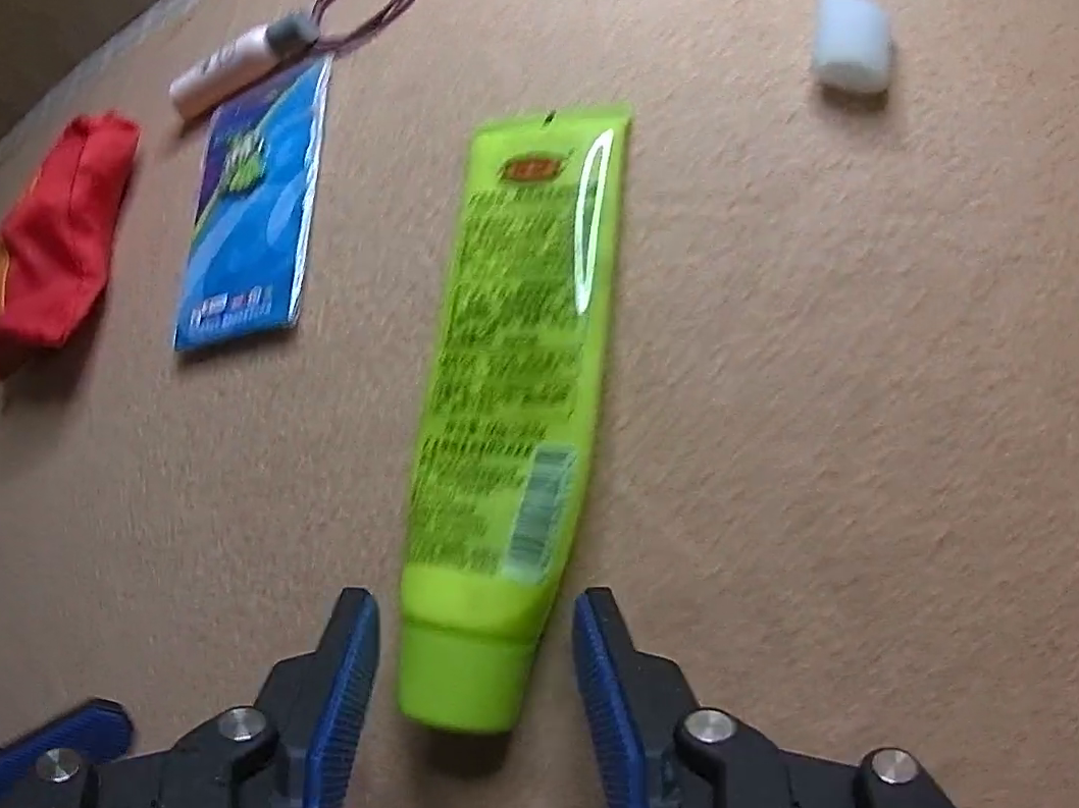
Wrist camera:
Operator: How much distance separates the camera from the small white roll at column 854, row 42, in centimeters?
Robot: 11.1 cm.
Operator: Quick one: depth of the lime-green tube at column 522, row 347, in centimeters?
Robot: 13.4 cm.
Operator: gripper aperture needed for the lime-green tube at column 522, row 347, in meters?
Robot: 0.039 m.
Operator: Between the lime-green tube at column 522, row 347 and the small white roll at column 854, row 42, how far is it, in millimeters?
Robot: 118 mm.
